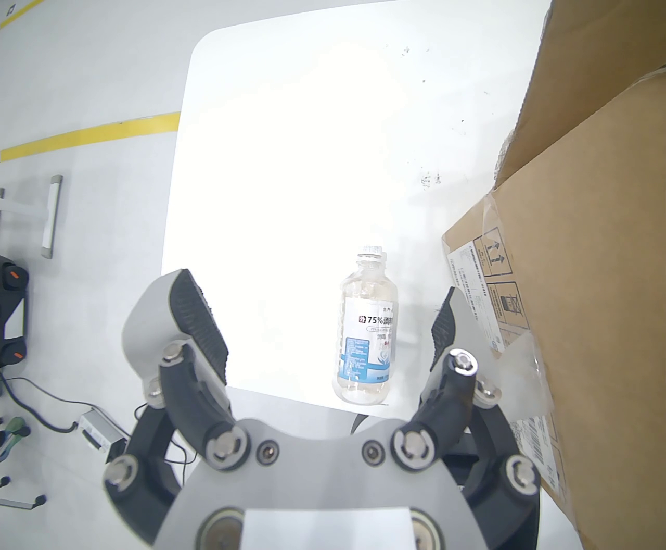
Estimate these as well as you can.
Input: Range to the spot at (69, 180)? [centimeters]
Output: I'd say 128.2 centimeters.
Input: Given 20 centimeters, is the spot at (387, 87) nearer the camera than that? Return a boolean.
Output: false
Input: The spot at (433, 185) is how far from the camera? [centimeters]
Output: Estimated at 32.0 centimeters.
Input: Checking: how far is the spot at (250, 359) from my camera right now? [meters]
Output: Close to 0.364 meters.
